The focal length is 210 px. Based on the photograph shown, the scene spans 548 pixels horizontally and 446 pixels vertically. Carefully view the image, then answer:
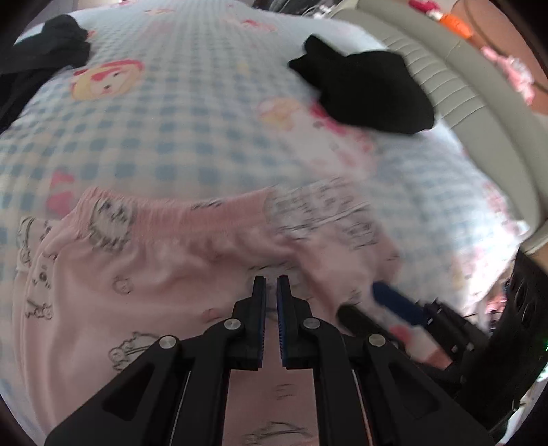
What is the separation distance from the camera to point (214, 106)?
195mm

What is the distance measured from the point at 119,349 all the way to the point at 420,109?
55.1 centimetres

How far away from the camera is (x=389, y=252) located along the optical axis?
0.164 m

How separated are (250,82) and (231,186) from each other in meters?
0.200

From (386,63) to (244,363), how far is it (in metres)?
0.534

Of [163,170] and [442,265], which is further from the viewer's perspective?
[442,265]

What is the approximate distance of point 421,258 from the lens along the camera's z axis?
0.202 meters

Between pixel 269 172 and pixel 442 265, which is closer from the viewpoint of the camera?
pixel 269 172

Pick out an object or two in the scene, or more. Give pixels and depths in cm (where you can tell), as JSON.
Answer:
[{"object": "padded headboard", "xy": [462, 103]}, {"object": "bed", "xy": [171, 137], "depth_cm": 15.2}, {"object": "folded black garment", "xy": [370, 93], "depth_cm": 28.5}]

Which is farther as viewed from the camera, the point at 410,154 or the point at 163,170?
the point at 410,154

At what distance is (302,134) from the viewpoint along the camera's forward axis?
0.232 meters

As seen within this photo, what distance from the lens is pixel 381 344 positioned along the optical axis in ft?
0.202

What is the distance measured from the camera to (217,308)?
0.350 ft

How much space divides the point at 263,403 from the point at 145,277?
0.325ft

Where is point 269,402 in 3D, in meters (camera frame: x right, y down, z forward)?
(0.000, 0.104, 0.094)

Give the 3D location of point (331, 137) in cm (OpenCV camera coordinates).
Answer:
(8.5, -12.4, 26.2)

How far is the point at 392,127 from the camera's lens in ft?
1.075

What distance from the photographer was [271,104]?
24.0cm
